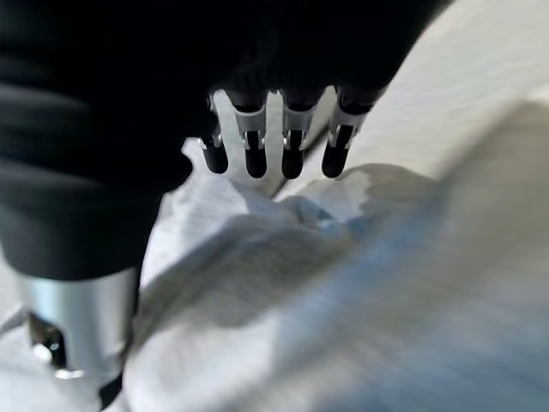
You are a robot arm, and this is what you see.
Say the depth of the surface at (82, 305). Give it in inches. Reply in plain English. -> Seen from the camera, the surface at (82, 305) lies at a depth of 2.8 inches.
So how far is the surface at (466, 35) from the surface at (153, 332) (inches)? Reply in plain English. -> The real-world distance between the surface at (466, 35) and the surface at (153, 332) is approximately 8.3 inches.
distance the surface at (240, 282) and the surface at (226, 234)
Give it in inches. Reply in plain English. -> The 3D distance between the surface at (240, 282) and the surface at (226, 234) comes to 0.9 inches.
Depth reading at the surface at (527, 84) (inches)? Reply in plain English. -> The distance between the lens and the surface at (527, 84) is 4.6 inches.
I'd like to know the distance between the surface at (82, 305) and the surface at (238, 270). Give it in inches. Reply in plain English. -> The estimated distance from the surface at (238, 270) to the surface at (82, 305) is 2.1 inches.
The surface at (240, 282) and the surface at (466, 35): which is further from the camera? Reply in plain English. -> Comparing the surface at (240, 282) with the surface at (466, 35), the object at greater depth is the surface at (466, 35).
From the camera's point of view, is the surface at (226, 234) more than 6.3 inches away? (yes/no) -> No.
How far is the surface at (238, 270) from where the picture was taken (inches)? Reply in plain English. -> The surface at (238, 270) is at a depth of 4.3 inches.
